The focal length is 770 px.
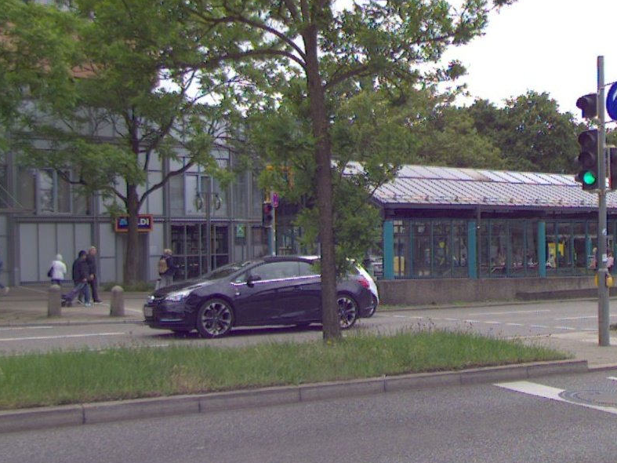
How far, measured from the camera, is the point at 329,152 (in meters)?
9.42

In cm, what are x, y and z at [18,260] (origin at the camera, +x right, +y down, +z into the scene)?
(-1212, 120, 3347)

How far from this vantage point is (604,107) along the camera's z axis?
37.2 feet

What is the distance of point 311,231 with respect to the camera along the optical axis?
937cm

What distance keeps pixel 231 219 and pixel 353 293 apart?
2370 centimetres

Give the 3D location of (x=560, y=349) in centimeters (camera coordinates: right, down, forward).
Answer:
(310, 140, 926)

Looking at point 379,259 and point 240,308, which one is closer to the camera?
point 240,308

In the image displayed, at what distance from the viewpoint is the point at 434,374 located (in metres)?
8.17

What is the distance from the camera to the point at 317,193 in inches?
357

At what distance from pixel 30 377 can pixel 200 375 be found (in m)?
1.46

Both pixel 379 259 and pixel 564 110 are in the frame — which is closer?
pixel 379 259

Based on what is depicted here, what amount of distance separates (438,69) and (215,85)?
753 inches

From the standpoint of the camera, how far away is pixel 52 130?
34141 mm

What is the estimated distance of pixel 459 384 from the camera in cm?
787

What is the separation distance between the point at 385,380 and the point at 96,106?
30039 mm

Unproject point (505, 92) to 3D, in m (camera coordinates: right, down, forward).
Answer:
(19.09, -12.86, 73.82)

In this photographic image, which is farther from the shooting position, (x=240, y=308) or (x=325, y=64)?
(x=240, y=308)

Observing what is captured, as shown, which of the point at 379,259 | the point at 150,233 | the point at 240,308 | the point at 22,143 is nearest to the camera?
the point at 240,308

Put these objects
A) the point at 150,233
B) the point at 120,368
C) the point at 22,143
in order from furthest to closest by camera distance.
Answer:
the point at 150,233, the point at 22,143, the point at 120,368

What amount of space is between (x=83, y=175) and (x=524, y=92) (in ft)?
164

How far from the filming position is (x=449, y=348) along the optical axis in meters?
8.68

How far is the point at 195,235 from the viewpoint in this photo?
124ft

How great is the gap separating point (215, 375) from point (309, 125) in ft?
10.3
